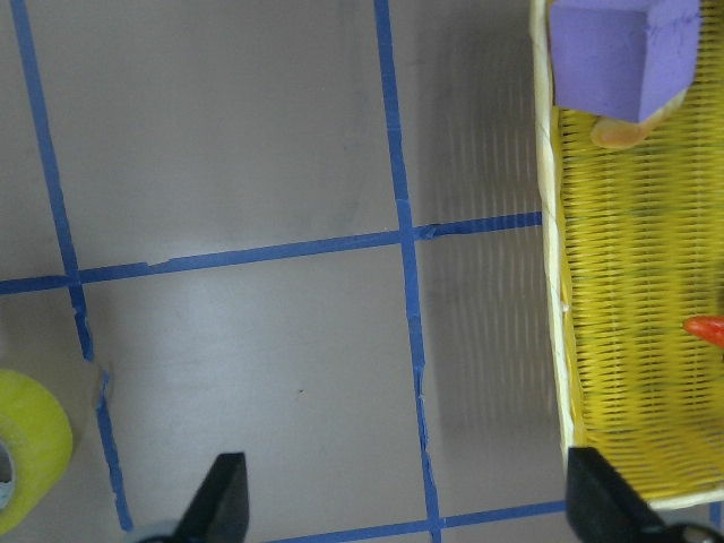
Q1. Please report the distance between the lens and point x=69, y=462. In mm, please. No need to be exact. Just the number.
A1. 401

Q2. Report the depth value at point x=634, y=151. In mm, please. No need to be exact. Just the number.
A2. 365

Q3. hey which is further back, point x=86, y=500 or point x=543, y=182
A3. point x=86, y=500

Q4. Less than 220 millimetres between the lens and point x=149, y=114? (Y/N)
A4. N

